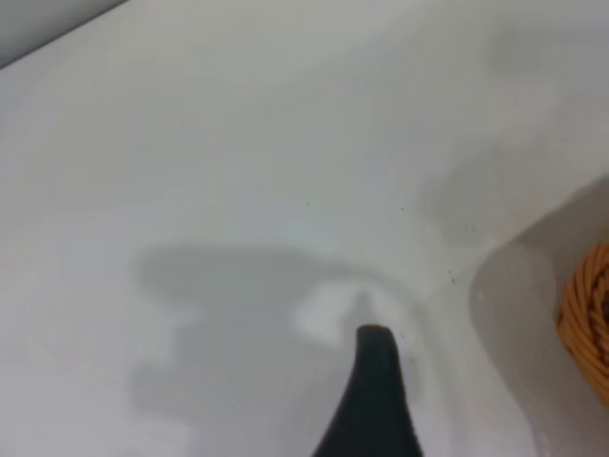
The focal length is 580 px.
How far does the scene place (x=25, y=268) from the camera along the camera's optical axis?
0.35m

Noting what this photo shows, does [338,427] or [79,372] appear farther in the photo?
[79,372]

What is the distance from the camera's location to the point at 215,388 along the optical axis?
34.1cm

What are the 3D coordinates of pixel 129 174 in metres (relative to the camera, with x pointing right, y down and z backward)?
(-0.110, -0.037, -0.356)

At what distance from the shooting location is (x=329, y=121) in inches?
14.43

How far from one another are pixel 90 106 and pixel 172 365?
16.7cm

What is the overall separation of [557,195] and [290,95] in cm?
17.7

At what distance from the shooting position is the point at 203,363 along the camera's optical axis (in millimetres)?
342

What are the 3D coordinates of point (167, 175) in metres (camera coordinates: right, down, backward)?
(-0.087, -0.037, -0.357)

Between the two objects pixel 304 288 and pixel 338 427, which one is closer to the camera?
pixel 338 427

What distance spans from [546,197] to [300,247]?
0.512 feet

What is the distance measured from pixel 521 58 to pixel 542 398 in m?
0.21

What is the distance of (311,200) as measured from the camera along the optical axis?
0.36 meters

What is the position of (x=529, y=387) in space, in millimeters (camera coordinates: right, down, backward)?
(130, 91, -352)

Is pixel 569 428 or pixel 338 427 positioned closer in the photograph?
pixel 338 427

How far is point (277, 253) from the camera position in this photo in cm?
35.3

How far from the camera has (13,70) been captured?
1.204 ft

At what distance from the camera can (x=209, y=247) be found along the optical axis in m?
0.35

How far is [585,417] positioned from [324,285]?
0.570 feet

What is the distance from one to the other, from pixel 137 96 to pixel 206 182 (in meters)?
0.07

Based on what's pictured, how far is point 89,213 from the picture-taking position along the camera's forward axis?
35.2 centimetres
